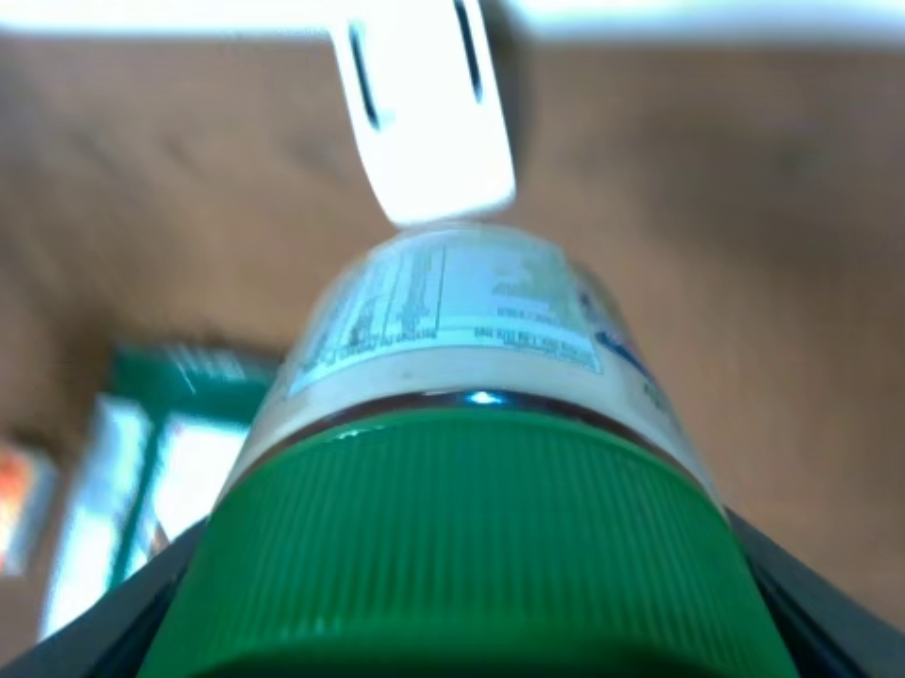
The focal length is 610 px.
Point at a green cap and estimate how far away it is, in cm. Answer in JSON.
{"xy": [476, 537], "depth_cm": 5.4}
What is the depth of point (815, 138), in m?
0.39
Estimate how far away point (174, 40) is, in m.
0.50
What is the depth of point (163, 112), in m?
0.49
